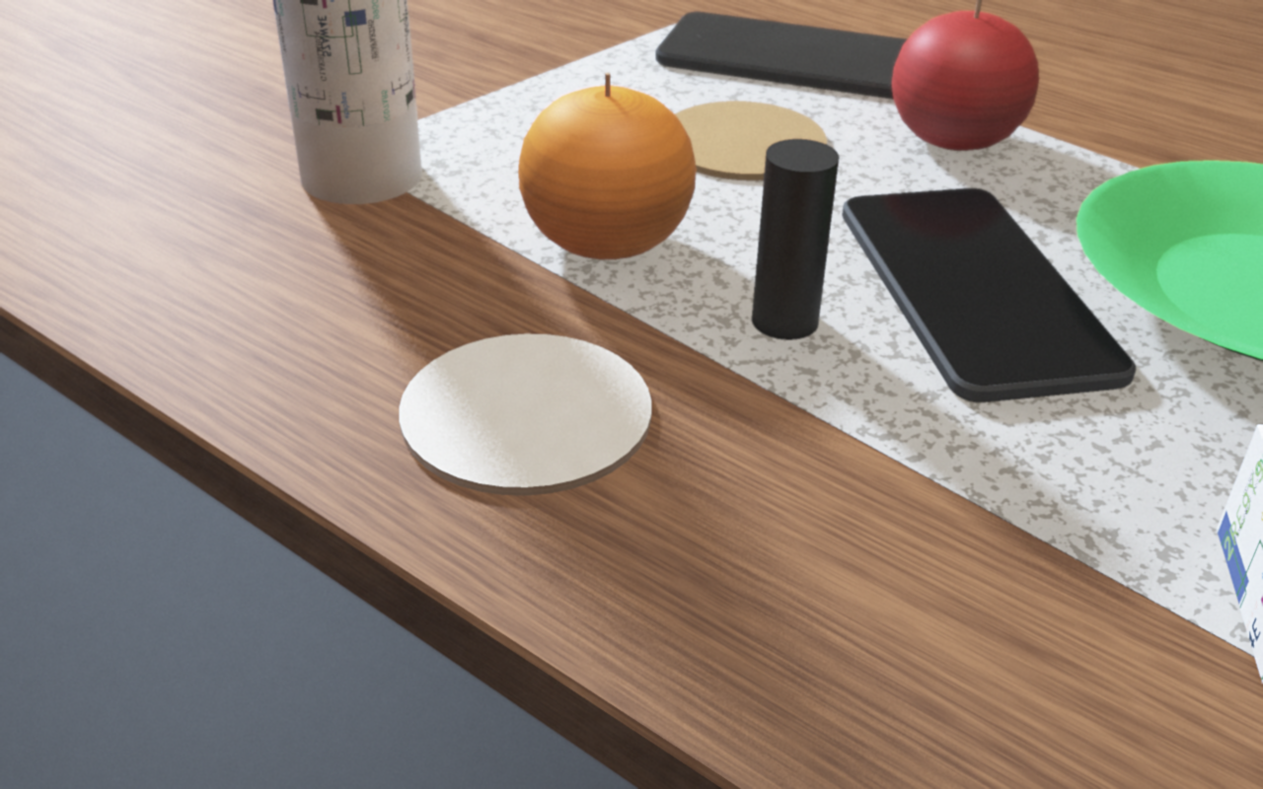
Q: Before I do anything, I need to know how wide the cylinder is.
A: 0.027 m
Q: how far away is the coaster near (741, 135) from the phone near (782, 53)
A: 0.106 m
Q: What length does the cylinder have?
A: 0.081 m
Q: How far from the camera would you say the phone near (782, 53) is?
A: 0.754 m
